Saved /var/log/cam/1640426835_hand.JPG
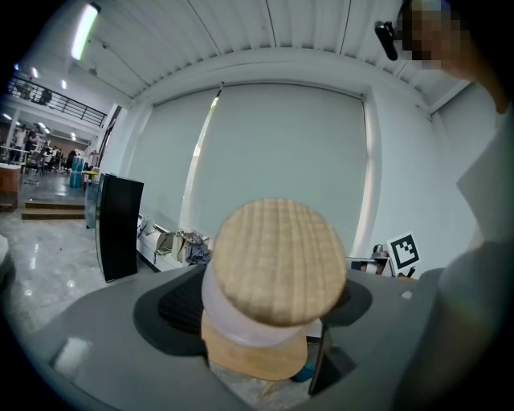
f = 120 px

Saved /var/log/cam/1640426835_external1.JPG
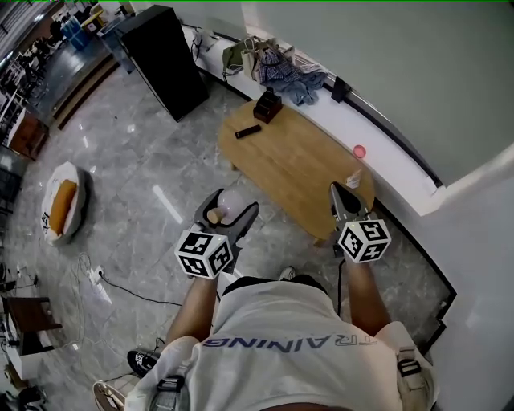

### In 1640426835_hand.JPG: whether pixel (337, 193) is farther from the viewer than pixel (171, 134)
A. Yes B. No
B

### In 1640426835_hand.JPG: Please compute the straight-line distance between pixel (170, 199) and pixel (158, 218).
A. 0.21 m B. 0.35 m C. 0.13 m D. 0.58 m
B

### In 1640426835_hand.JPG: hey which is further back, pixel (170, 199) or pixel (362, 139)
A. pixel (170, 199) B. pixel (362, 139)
A

